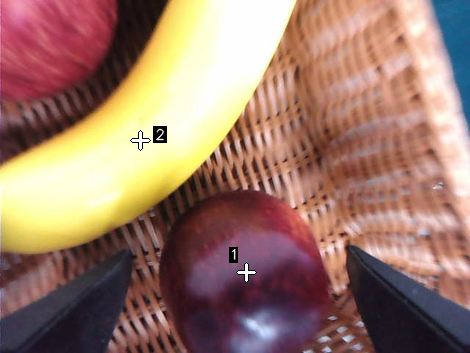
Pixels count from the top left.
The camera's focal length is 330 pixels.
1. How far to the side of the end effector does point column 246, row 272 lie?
right by 1 mm
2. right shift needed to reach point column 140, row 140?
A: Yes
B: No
B: No
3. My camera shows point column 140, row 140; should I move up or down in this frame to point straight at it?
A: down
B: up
B: up
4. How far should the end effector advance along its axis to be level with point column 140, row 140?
6 mm
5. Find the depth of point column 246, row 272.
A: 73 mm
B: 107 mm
B: 107 mm
